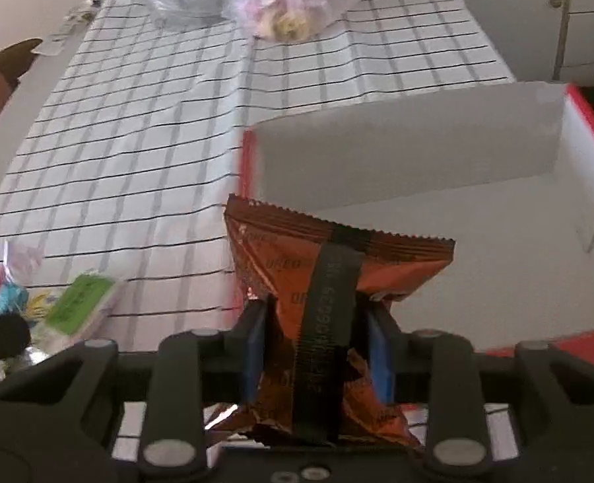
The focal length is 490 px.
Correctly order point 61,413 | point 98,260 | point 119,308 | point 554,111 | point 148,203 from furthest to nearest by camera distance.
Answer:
1. point 148,203
2. point 98,260
3. point 119,308
4. point 554,111
5. point 61,413

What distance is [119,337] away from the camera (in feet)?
1.350

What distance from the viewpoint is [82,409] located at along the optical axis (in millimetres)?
67

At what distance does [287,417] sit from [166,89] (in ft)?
2.006

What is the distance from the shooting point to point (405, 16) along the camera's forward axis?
65.9 cm

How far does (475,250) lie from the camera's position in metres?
0.400

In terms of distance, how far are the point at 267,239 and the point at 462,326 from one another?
25.4 centimetres

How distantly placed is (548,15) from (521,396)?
39.45 inches

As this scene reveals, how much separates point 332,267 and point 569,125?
0.335 meters

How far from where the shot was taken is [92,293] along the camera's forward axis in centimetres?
41.4

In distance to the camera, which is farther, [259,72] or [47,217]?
[259,72]

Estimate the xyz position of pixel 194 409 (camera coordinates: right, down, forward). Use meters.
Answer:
(-0.015, 0.025, 0.070)

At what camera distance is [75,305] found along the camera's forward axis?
1.308 feet

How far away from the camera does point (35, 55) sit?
0.863 meters

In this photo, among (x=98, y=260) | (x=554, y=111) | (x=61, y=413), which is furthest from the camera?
(x=98, y=260)

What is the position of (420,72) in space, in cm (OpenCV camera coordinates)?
(15.2, -20.7, 56.9)

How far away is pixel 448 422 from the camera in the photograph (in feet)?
0.213

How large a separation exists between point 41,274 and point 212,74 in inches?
13.74

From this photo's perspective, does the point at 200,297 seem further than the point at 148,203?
No

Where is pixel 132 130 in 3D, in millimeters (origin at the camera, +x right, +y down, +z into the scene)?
(-214, -140, 602)

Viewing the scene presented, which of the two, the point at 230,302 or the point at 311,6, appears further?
the point at 311,6

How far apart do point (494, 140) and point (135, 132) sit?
43.1 centimetres

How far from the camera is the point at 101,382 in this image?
7.8 cm
